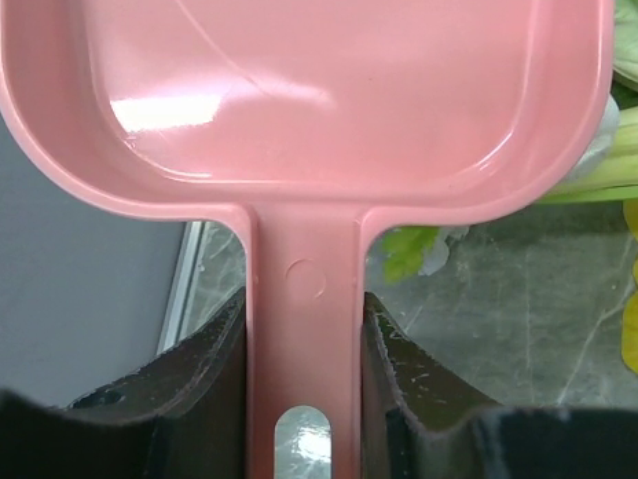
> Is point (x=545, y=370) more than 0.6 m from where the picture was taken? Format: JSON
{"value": false}
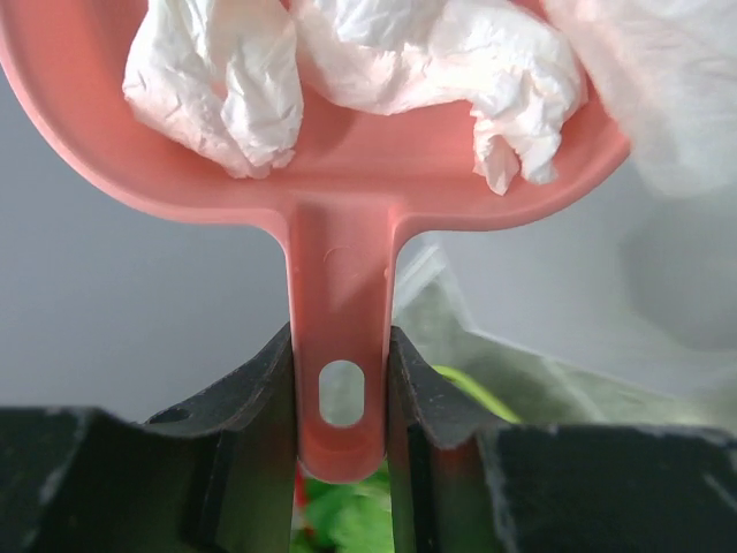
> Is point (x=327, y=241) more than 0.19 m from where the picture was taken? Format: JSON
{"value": false}
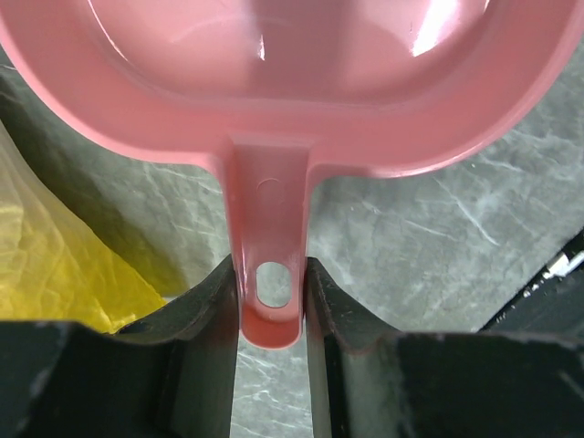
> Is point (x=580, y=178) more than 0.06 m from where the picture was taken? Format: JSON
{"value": true}
